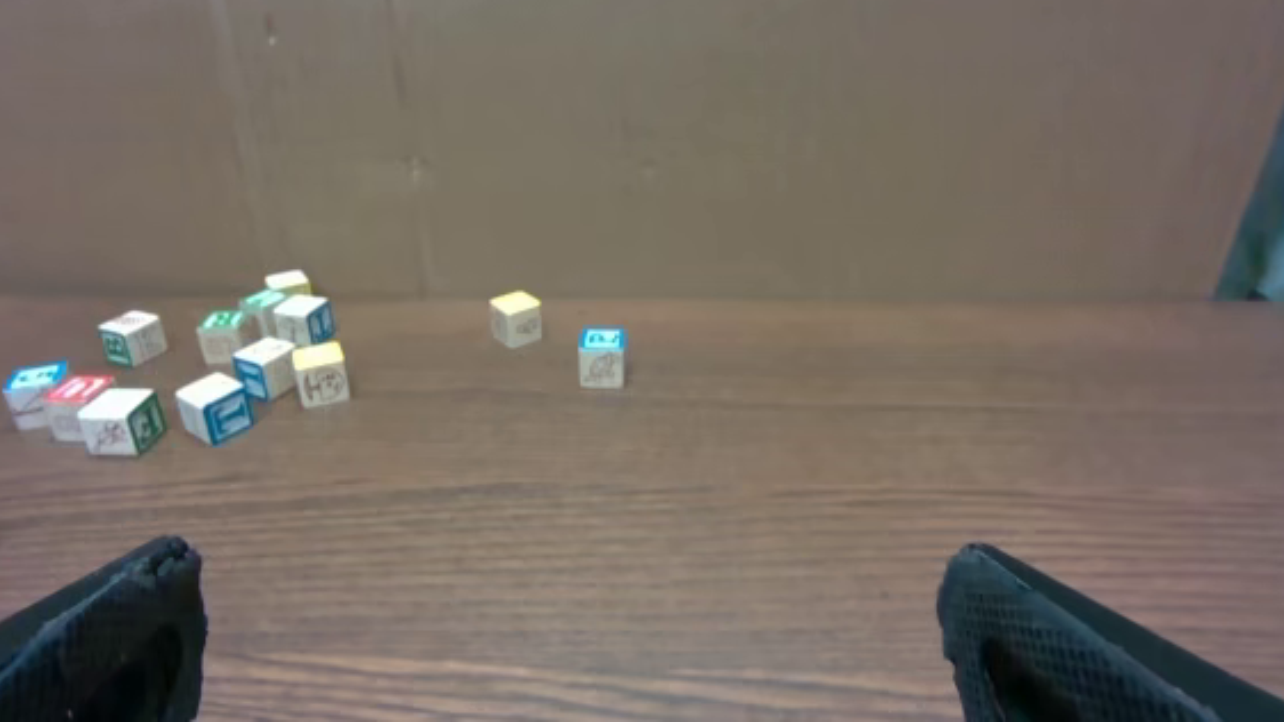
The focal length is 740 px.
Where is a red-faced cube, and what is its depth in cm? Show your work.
Location: (65, 400)
Opposite edges: (54, 435), (87, 375)
Span in the image = sqrt((87 - 54)^2 + (435 - 375)^2) = 68 px
Physical span: about 4.0 cm
Distance = focal length * physical span / span in the image = 740 * 4.0 / 68 = 43.5 cm
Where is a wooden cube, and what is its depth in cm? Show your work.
Location: (122, 421)
Opposite edges: (122, 389), (122, 455)
Span in the image = 455 - 389 = 66 px
Physical span: about 4.0 cm
Distance = focal length * physical span / span in the image = 740 * 4.0 / 66 = 44.8 cm
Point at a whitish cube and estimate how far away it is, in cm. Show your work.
Location: (213, 400)
Opposite edges: (201, 380), (230, 438)
Span in the image = sqrt((230 - 201)^2 + (438 - 380)^2) = 65 px
Physical span: about 4.1 cm
Distance = focal length * physical span / span in the image = 740 * 4.1 / 65 = 46.7 cm
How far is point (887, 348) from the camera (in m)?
0.538
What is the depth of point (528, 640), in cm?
31.1
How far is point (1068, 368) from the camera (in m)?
0.503
